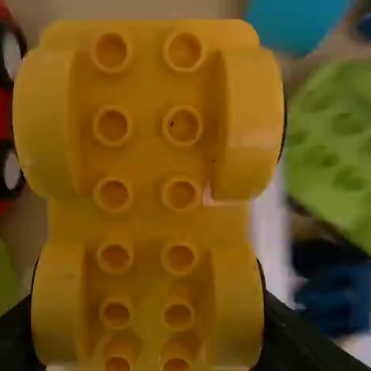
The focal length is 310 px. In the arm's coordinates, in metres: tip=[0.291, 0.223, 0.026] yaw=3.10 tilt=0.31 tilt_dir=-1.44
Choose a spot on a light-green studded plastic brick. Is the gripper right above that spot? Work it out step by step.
Light-green studded plastic brick: at (353, 157)
Spot straight below the gripper: (148, 303)
Offset right in the picture: about 0.076 m
Offset up in the picture: about 0.043 m
Picture right, in the arm's axes = (cos(yaw), sin(yaw)) = (cos(3.10), sin(3.10)) = (-0.999, 0.042)
Picture up, in the arm's axes = (-sin(yaw), cos(yaw)) = (-0.042, -0.999)
Move = offset right * picture right + offset up * picture up = 0.076 * (-0.999, 0.042) + 0.043 * (-0.042, -0.999) = (-0.078, -0.040) m
Goal = tip + move = (0.291, 0.223) + (-0.078, -0.040) = (0.213, 0.183) m
Length of the move = sqrt((-0.078)^2 + (-0.040)^2) = 0.088 m
Lined up (within 0.02 m)? 0.088 >= 0.02, so no
